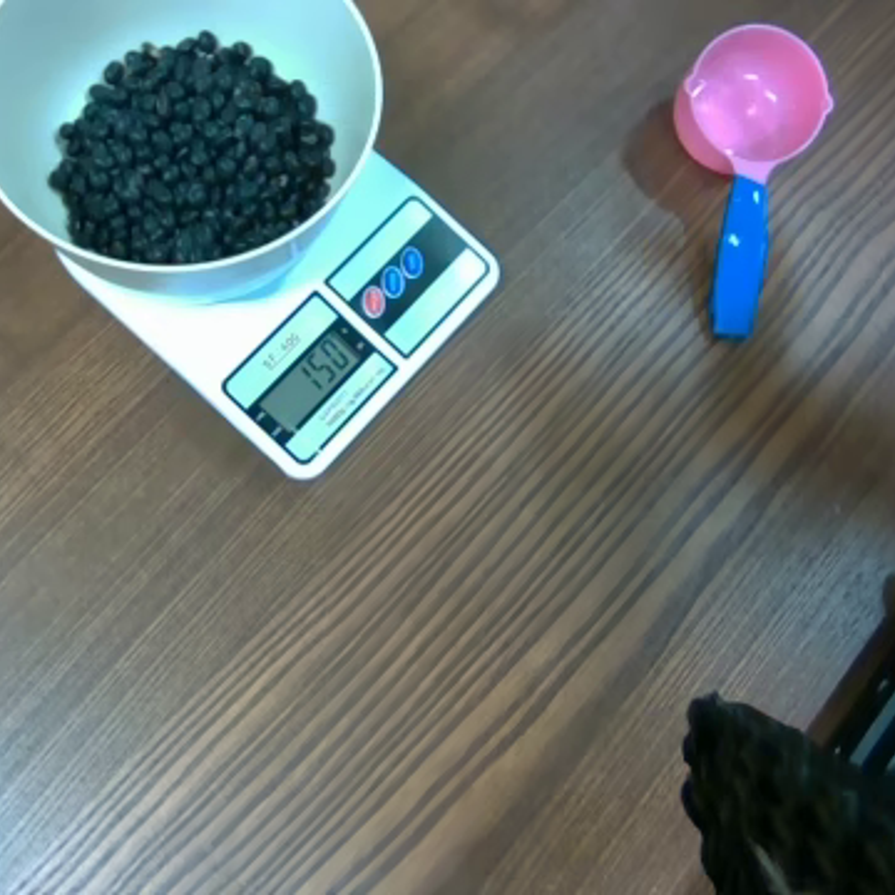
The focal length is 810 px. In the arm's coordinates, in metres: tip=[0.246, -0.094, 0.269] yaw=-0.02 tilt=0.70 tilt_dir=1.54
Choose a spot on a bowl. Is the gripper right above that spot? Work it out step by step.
Bowl: pixel (45, 45)
Spot straight below the gripper: (314, 669)
Error right in the picture ≈ -0.123 m
Error up in the picture ≈ 0.263 m
Picture right, in the arm's axes = (cos(yaw), sin(yaw)) = (cos(-0.02), sin(-0.02)) = (1.000, -0.020)
Picture up, in the arm's axes = (-sin(yaw), cos(yaw)) = (0.020, 1.000)
Move = error right × picture right + error up × picture up = -0.123 × (1.000, -0.020) + 0.263 × (0.020, 1.000) = (-0.118, 0.265) m
Target = tip + move = (0.246, -0.094) + (-0.118, 0.265) = (0.128, 0.171) m
Distance to move = √((-0.118)² + 0.265²) = 0.290 m
Lined up (within 0.02 m)? 0.290 ≥ 0.02, so no
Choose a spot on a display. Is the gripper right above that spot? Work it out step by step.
Display: pixel (316, 374)
Spot straight below the gripper: (314, 669)
Error right in the picture ≈ -0.002 m
Error up in the picture ≈ 0.136 m
Picture right, in the arm's axes = (cos(yaw), sin(yaw)) = (cos(-0.02), sin(-0.02)) = (1.000, -0.020)
Picture up, in the arm's axes = (-sin(yaw), cos(yaw)) = (0.020, 1.000)
Move = error right × picture right + error up × picture up = -0.002 × (1.000, -0.020) + 0.136 × (0.020, 1.000) = (0.001, 0.136) m
Target = tip + move = (0.246, -0.094) + (0.001, 0.136) = (0.247, 0.042) m
Distance to move = √(0.001² + 0.136²) = 0.136 m
Lined up (within 0.02 m)? 0.136 ≥ 0.02, so no
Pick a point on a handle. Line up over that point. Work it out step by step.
Handle: pixel (742, 244)
Spot straight below the gripper: (314, 669)
Error right in the picture ≈ 0.216 m
Error up in the picture ≈ 0.213 m
Picture right, in the arm's axes = (cos(yaw), sin(yaw)) = (cos(-0.02), sin(-0.02)) = (1.000, -0.020)
Picture up, in the arm's axes = (-sin(yaw), cos(yaw)) = (0.020, 1.000)
Move = error right × picture right + error up × picture up = 0.216 × (1.000, -0.020) + 0.213 × (0.020, 1.000) = (0.220, 0.209) m
Target = tip + move = (0.246, -0.094) + (0.220, 0.209) = (0.466, 0.115) m
Distance to move = √(0.220² + 0.209²) = 0.303 m
Lined up to begin with (within 0.02 m)? 0.303 ≥ 0.02, so no
